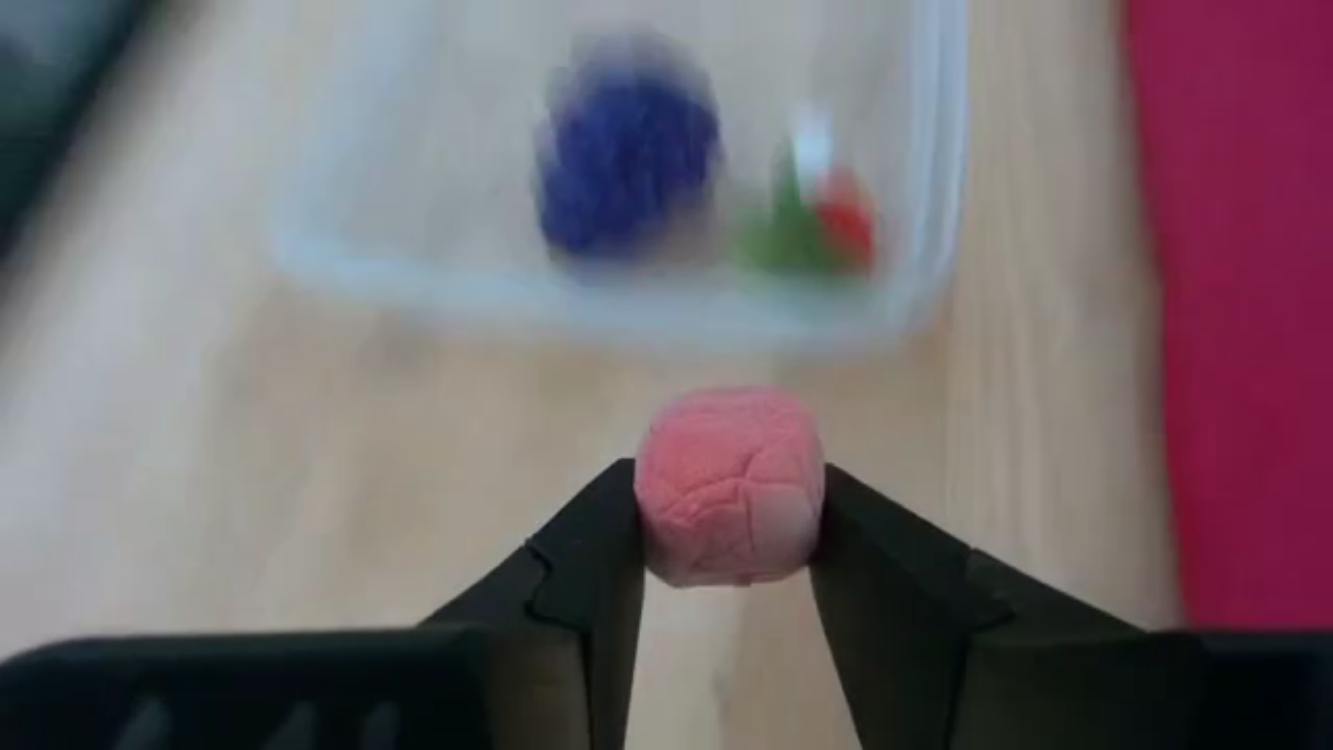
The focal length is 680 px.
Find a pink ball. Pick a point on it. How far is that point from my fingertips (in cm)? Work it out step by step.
Where the fingertips would meet: at (734, 499), depth ≈ 11.0 cm
Pink ball: at (730, 469), depth ≈ 8.7 cm
Forward = object depth − fingertip depth = 8.7 − 11.0 = -2.3 cm
Right of the fingertips ≈ -0.3 cm
Down from the fingertips ≈ -0.8 cm
Straight-line distance = √(forward² + right² + down²) = √((-2.3)² + (-0.3)² + (-0.8)²) = 2.5 cm
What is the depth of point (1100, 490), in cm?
16.5
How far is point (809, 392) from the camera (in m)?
0.190
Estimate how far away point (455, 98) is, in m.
0.265
